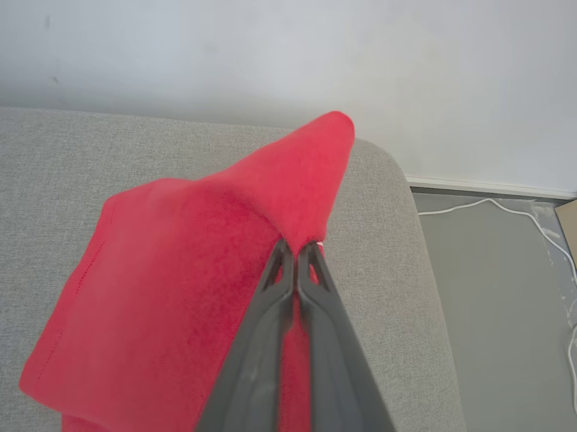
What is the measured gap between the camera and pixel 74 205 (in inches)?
10.20

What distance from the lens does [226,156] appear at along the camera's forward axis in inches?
12.69

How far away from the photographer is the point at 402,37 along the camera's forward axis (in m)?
0.341

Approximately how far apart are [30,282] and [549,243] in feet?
3.429

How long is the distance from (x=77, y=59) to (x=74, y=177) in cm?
19.6

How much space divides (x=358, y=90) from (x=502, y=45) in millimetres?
186

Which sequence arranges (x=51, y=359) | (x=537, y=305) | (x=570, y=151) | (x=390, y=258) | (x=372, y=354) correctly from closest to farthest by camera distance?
(x=51, y=359) → (x=372, y=354) → (x=390, y=258) → (x=570, y=151) → (x=537, y=305)

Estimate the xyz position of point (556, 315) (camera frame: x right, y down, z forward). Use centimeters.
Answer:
(66.3, 24.7, 67.5)

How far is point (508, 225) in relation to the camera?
2.453 feet

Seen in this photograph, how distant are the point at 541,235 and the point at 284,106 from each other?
0.793 metres

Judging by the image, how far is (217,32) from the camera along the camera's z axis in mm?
336

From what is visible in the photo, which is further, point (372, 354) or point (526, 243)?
point (526, 243)

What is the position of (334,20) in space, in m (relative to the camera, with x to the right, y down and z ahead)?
(0.051, -0.219, 0.323)

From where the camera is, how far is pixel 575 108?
456mm

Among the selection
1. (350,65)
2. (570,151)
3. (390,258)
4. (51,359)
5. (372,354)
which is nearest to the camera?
(51,359)

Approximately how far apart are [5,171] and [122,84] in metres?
0.203

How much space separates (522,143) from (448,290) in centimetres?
34.4

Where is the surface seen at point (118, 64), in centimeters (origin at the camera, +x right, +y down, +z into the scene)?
(-21.2, -19.0, 37.5)

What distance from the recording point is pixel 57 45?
0.346m

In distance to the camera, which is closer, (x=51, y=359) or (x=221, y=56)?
(x=51, y=359)

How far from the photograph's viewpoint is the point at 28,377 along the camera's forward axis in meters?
0.200

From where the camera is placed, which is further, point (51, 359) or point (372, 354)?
point (372, 354)

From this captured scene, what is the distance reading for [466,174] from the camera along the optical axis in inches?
26.46
